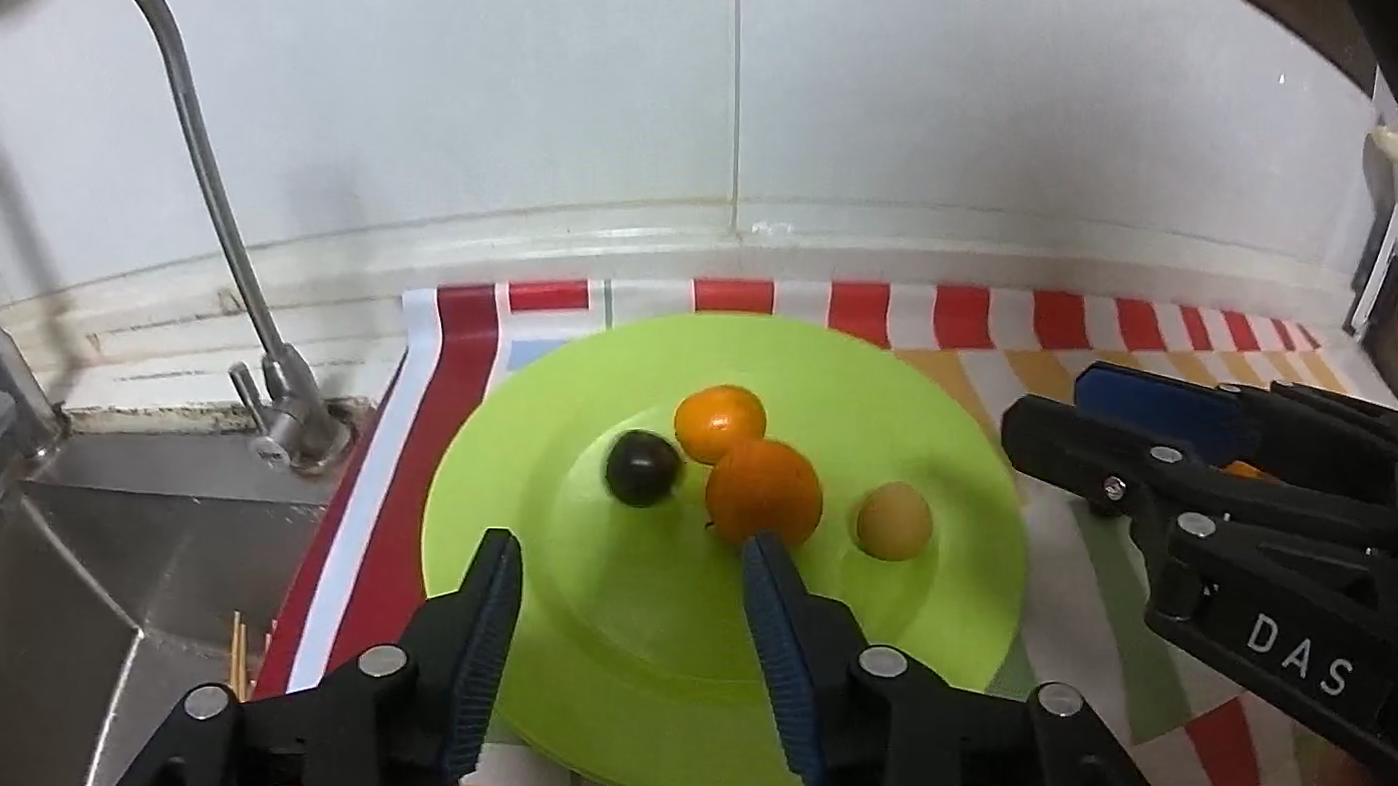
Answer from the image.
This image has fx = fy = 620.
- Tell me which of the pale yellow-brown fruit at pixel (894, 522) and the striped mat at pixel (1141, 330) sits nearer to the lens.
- the pale yellow-brown fruit
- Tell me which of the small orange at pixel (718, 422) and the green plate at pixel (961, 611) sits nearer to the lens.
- the green plate
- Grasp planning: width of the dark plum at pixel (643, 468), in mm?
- about 26 millimeters
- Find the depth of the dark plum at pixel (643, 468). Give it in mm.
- about 214 millimeters
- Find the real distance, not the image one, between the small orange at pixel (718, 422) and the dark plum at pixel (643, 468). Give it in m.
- about 0.035 meters
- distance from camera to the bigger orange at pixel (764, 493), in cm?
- about 19.1 centimeters
